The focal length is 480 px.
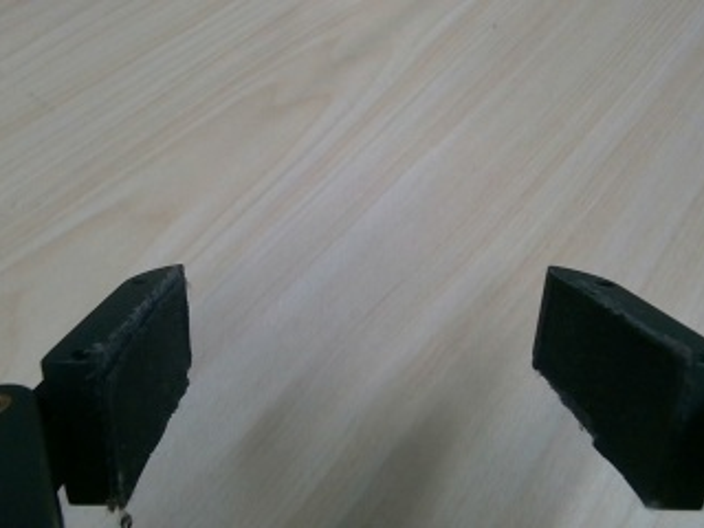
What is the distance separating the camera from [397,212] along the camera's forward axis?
16.4cm

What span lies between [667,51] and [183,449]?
24.3 cm

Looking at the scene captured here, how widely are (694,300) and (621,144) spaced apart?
2.52 inches

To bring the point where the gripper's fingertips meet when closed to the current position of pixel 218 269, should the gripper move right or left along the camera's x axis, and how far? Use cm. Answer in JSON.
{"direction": "left", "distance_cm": 4.5}

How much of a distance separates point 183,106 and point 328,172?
7.0cm

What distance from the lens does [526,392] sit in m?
0.14

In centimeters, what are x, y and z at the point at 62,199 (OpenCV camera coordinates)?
(-10.5, -2.3, 16.5)

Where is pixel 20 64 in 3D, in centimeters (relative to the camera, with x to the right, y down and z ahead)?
(-14.8, -8.9, 20.3)

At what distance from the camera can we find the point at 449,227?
0.529ft

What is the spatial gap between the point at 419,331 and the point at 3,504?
11.2 centimetres

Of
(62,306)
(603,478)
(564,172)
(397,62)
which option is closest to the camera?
(603,478)

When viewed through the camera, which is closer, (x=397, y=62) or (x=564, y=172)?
(x=564, y=172)

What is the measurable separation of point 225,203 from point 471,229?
0.278 ft

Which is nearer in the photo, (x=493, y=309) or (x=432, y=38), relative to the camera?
(x=493, y=309)

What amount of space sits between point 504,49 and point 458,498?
180 millimetres

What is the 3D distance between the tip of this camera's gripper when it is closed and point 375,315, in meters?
0.03

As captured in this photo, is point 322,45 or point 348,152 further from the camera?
point 322,45

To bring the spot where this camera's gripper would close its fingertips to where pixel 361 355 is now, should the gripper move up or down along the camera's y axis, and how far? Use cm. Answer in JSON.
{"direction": "down", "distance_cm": 1.9}

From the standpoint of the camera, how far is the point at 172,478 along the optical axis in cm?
12.1

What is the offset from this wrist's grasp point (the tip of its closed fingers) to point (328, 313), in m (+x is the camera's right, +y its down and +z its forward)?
(-0.009, 0.007, 0.031)

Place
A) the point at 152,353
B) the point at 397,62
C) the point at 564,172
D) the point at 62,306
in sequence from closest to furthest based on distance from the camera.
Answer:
the point at 152,353, the point at 62,306, the point at 564,172, the point at 397,62

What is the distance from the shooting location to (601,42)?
0.701ft

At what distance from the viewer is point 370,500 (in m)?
0.12

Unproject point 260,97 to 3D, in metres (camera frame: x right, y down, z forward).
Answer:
(-0.037, -0.068, 0.192)

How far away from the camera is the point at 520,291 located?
5.90 inches

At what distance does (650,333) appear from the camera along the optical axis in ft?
0.24

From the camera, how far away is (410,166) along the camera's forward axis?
0.573ft
